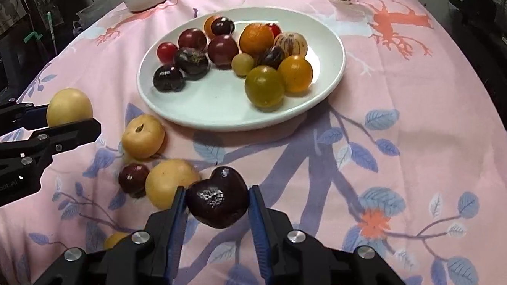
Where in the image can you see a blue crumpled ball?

Can't see any blue crumpled ball.

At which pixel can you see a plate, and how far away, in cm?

column 223, row 113, 23.9 cm

